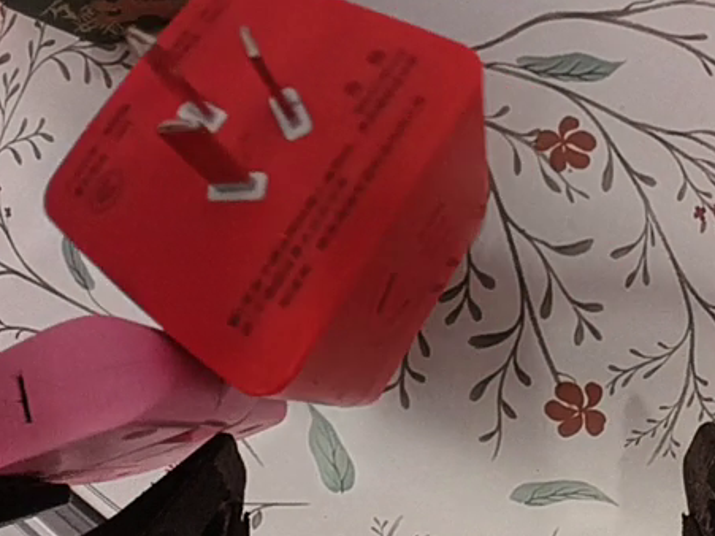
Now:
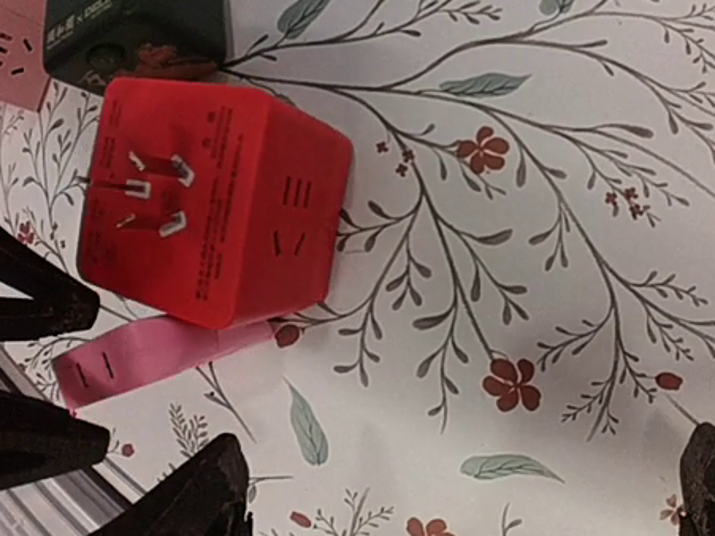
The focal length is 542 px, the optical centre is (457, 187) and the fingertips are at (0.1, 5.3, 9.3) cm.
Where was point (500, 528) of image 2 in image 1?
out of view
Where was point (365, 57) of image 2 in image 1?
[423, 13]
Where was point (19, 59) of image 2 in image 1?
out of view
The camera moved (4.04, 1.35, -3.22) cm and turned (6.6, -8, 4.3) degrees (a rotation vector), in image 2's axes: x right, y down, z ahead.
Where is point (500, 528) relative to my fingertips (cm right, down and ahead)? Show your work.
In image 1: out of view, so can't triangulate
Depth by eye ≈ 15.2 cm
Right of the camera ≈ 1.4 cm
Down from the camera ≈ 11.1 cm
From the fingertips = (right, down, depth) − fingertips = (1.4, 11.1, 15.2) − (0.1, 5.3, 9.3) = (1.3, 5.8, 5.9) cm
Between the fingers? no
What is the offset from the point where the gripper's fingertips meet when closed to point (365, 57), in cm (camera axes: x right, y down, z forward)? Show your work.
In image 1: (423, 13)
Lens distortion: small
With the camera's turn undone = (423, 13) rotated by (-6.6, 8, -4.3) degrees = (488, 80)
Shift in x = 488 − 365 = 123 px
Pixels from centre = 488 − 457 = 31 px
Depth = (focal length × move right − pixels from centre × move ahead) ÷ shift = (542 × 4.04 − 31 × (-3.22)) ÷ 123 = (2189.68 − (-99.82)) ÷ 123 = 2289.5 ÷ 123 = 18.6 cm
Right of the camera = (x − centre x) × depth ÷ focal length = (365 − 457) × 18.6 ÷ 542 = -3.2 cm
Down from the camera = (y − centre y) × depth ÷ focal length = (57 − 187) × 18.6 ÷ 542 = -4.5 cm
From the fingertips = (right, down, depth) − fingertips = (-3.2, -4.5, 18.6) − (0.1, 5.3, 9.3) = (-3.3, -9.8, 9.3) cm
Between the fingers? no
